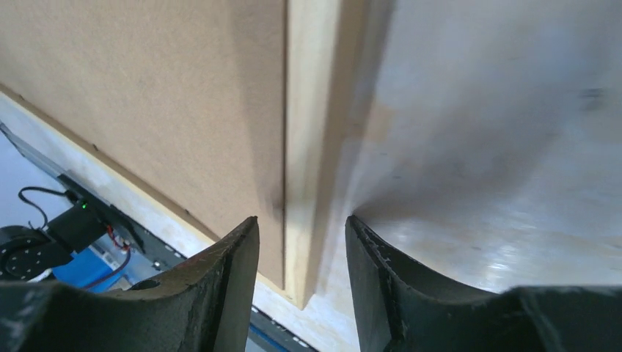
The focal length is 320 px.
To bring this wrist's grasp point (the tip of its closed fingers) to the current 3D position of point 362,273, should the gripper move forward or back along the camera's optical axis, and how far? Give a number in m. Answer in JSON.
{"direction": "back", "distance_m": 0.044}

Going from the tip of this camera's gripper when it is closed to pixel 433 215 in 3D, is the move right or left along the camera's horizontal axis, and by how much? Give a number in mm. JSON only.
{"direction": "right", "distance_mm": 50}

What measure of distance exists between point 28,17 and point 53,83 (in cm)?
7.2

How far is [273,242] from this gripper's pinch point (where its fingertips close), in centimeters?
6.7

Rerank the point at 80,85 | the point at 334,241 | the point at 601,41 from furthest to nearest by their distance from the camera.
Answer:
the point at 80,85 → the point at 334,241 → the point at 601,41

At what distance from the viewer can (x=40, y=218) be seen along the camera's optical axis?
2.359 feet

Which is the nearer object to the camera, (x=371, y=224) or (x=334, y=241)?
(x=371, y=224)

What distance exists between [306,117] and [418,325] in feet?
0.259

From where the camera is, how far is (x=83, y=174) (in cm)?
43.8

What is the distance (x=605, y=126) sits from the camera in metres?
0.072

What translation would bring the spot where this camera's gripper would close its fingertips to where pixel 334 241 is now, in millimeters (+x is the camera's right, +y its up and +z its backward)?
(17, -13, -21)

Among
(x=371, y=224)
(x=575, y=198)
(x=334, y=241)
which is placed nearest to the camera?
(x=575, y=198)

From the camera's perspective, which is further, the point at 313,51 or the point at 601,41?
the point at 313,51

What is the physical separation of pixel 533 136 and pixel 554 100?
0.035 feet

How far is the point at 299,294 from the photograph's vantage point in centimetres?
22.0

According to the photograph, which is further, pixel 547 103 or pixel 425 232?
pixel 425 232

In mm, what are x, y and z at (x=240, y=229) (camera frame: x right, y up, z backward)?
(-28, -20, -124)

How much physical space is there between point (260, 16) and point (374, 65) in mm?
43

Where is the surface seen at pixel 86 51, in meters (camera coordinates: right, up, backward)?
(-0.145, 0.082, -0.202)

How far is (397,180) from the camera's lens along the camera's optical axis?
4.66 inches

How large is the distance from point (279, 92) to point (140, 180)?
0.238 meters

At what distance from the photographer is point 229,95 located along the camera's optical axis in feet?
0.471

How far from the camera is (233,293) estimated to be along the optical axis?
9.4cm

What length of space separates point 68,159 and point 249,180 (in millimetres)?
397

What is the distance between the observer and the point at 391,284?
7.6 centimetres

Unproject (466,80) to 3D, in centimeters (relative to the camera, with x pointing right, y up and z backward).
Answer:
(4.1, 2.6, -8.3)

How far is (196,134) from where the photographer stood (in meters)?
0.184
